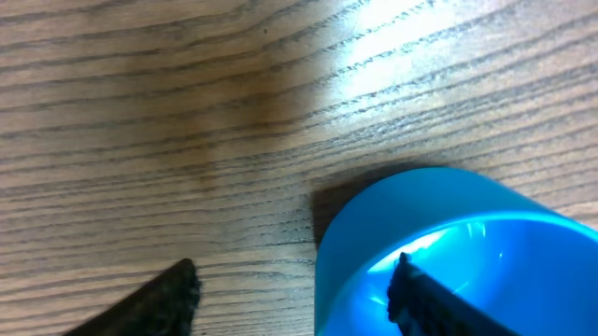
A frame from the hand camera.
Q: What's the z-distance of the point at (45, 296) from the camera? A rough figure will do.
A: 14 cm
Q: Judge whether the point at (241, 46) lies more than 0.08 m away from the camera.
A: Yep
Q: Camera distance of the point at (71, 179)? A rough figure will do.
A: 12 cm
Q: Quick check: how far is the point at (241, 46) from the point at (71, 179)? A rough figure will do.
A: 8 cm
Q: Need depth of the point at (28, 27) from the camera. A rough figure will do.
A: 10 cm
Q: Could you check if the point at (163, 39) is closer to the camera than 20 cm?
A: Yep
